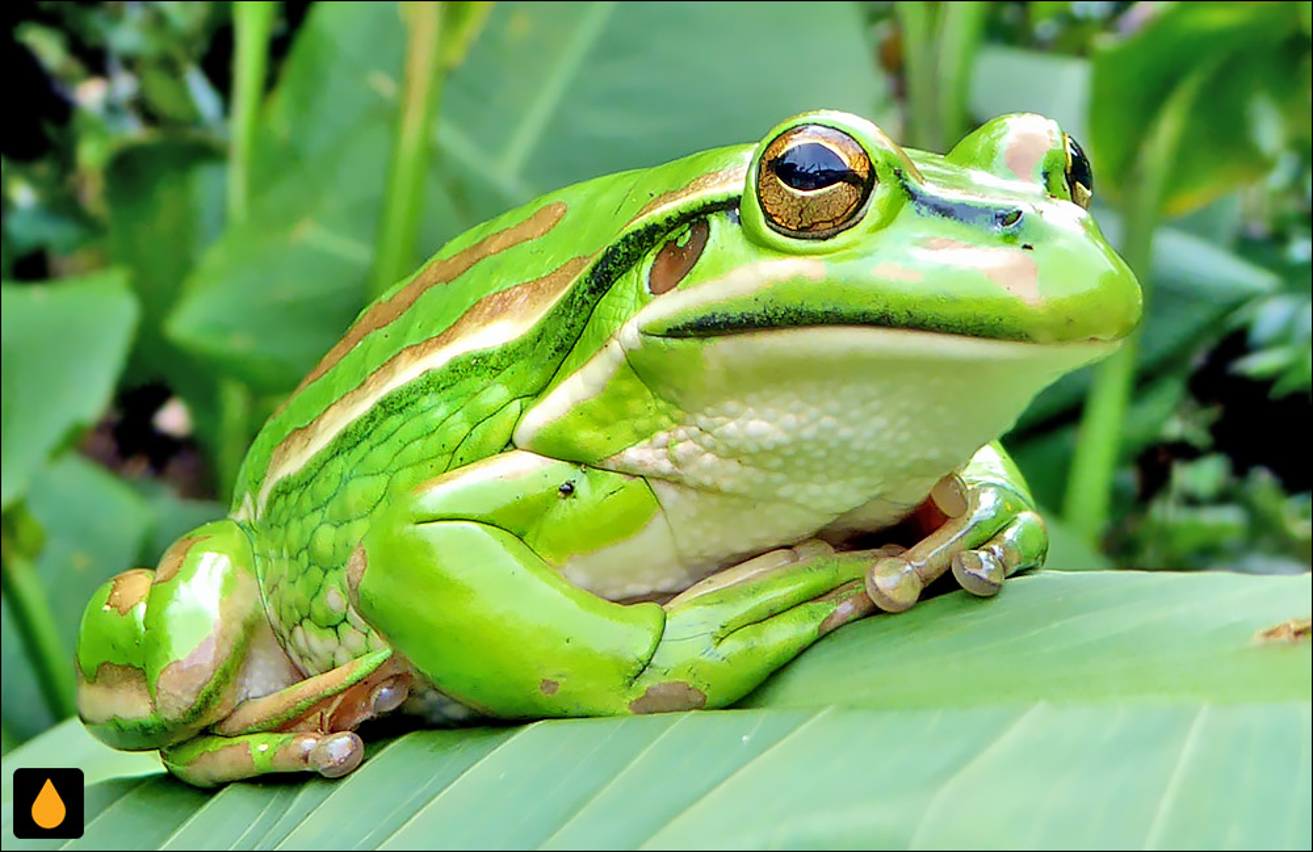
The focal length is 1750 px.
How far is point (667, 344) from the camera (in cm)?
10.6
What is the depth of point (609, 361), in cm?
10.9
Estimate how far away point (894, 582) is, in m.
0.11
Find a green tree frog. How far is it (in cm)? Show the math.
Pixel: (628, 450)
Opposite edges: (84, 702), (1100, 238)
Size in pixels = √((1100 - 84)² + (702 - 238)²) = 1117 px
Physical size ≈ 7.0 cm
Depth = focal length · physical size / size in pixels = 1750 · 7.0 / 1117 = 11.0 cm
